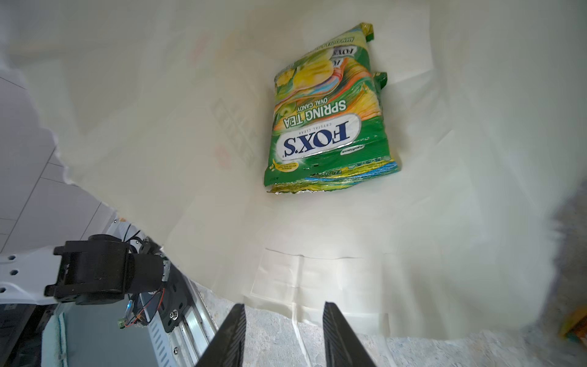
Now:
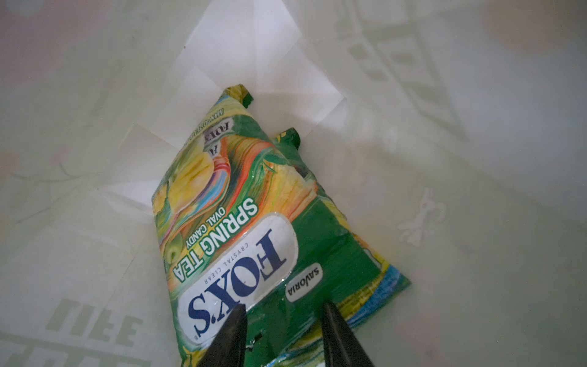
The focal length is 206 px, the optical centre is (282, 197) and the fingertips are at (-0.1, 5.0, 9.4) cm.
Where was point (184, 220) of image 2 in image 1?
[300, 96]
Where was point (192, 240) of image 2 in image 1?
[301, 108]
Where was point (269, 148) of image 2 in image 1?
[369, 77]
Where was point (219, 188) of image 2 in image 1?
[330, 86]
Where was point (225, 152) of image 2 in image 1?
[343, 67]
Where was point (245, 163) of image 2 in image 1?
[351, 79]
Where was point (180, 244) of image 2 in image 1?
[293, 108]
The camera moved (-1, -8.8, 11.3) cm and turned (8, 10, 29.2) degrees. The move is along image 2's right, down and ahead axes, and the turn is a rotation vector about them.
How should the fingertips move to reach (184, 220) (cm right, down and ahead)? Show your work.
Same point in image 1: (300, 96)
Lens distortion: small, but non-square pixels can throw off triangulation
Depth ≈ 13.5 cm
Right of the camera = (x − centre x) × depth ÷ focal length = (184 − 282) × 13.5 ÷ 206 = -6.4 cm
Down from the camera = (y − centre y) × depth ÷ focal length = (220 − 197) × 13.5 ÷ 206 = 1.5 cm
From the fingertips = (right, down, depth) − fingertips = (-6.4, 1.5, 13.5) − (-0.1, 5.0, 9.4) = (-6.3, -3.5, 4.1) cm
Between the fingers? no
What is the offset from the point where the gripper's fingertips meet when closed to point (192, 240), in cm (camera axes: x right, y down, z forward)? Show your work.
Same point in image 1: (301, 108)
Lens distortion: small, but non-square pixels can throw off triangulation
Depth ≈ 12.8 cm
Right of the camera ≈ -5.6 cm
Down from the camera ≈ 2.5 cm
From the fingertips = (right, down, depth) − fingertips = (-5.6, 2.5, 12.8) − (-0.1, 5.0, 9.4) = (-5.5, -2.5, 3.4) cm
Between the fingers? no
